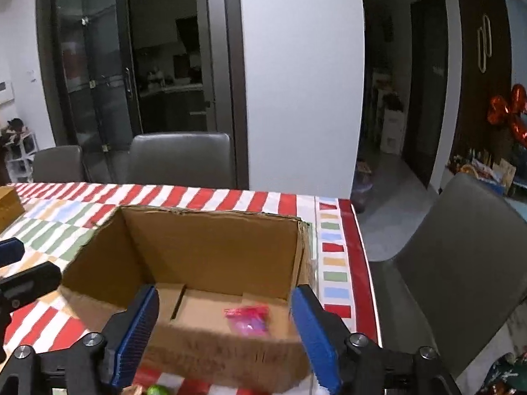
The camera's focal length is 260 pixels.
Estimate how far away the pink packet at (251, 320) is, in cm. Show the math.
Real span ~ 5.3 cm
Opposite edges: (227, 320), (267, 320)
Span in pixels = 267 - 227 = 40 px
Depth = focal length * real span / span in pixels = 260 * 5.3 / 40 = 34.5 cm
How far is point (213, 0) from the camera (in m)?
1.071
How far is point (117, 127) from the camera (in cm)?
166.6
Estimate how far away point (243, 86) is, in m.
1.192
